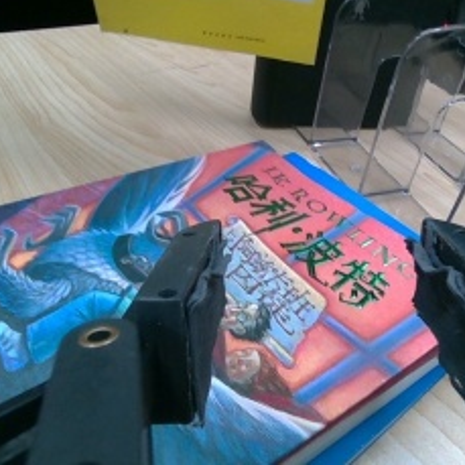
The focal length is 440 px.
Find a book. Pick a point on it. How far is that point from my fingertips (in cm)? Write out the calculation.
Where the fingertips would meet: at (320, 246), depth ≈ 11.2 cm
Book: at (254, 15), depth ≈ 29.4 cm
Ahead = object depth - fingertip depth = 29.4 - 11.2 = 18.2 cm
Right of the fingertips ≈ -2.9 cm
Down from the fingertips ≈ -14.4 cm
Straight-line distance = √(ahead² + right² + down²) = √(18.2² + (-2.9)² + (-14.4)²) = 23.4 cm
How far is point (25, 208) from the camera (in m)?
0.207
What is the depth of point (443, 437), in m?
0.199
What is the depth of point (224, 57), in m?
0.504
